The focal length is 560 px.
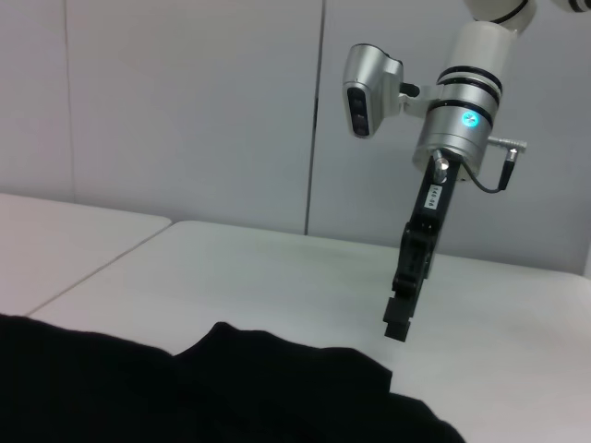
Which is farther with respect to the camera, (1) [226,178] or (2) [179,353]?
(1) [226,178]

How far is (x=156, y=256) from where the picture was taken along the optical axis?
70.7 centimetres

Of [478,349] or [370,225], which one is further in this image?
[370,225]

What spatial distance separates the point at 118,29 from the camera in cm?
80.2

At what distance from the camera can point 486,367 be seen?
0.508m

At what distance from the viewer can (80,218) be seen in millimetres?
823

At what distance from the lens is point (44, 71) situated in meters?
0.841

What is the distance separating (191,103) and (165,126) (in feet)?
0.178

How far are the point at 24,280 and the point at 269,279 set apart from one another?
26.5 centimetres

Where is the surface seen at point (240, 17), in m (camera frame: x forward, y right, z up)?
(0.764, -0.066, 0.281)

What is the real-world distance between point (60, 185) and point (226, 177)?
0.894ft

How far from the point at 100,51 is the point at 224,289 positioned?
16.67 inches

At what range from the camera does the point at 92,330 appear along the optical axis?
51.4cm

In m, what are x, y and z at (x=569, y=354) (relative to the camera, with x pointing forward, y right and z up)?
(0.543, 0.268, -0.125)

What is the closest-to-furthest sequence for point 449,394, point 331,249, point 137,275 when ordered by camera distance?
point 449,394 < point 137,275 < point 331,249

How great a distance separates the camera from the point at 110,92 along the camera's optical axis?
2.729ft

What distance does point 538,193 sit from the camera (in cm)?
75.4

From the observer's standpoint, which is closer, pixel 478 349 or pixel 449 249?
pixel 478 349

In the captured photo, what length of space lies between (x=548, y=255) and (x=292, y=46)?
45.0cm

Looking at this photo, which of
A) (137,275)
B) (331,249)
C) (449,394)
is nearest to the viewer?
(449,394)

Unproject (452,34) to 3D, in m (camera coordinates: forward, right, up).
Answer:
(0.719, 0.206, 0.242)

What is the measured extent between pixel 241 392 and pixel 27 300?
26.3 centimetres

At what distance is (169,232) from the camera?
80.2 cm
